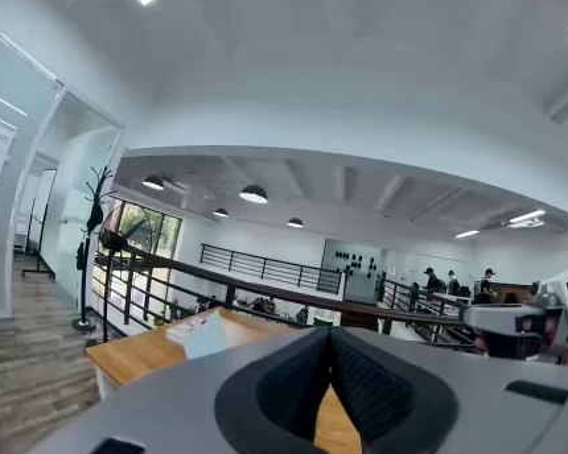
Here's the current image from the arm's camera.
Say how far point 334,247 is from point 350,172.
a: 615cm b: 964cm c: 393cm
c
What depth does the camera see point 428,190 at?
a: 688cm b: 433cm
b
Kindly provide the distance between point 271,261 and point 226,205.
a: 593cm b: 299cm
b
